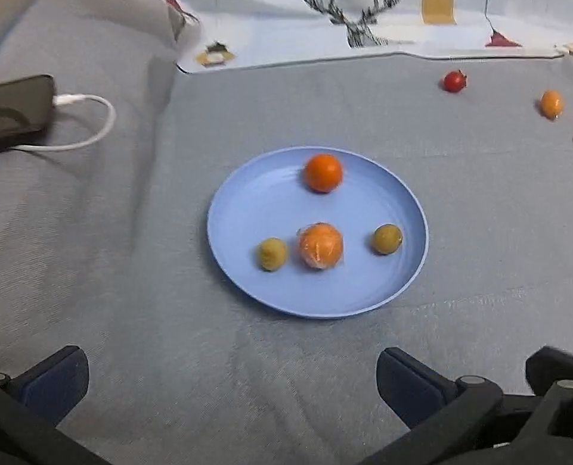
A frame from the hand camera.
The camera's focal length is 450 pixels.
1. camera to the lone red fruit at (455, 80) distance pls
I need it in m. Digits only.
0.556
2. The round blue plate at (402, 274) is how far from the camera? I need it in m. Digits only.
0.372
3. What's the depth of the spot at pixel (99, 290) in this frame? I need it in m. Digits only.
0.295
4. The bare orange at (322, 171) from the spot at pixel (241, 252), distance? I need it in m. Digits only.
0.112
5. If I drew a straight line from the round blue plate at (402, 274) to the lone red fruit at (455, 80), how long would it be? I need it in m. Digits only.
0.334
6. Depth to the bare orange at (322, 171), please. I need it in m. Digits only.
0.421
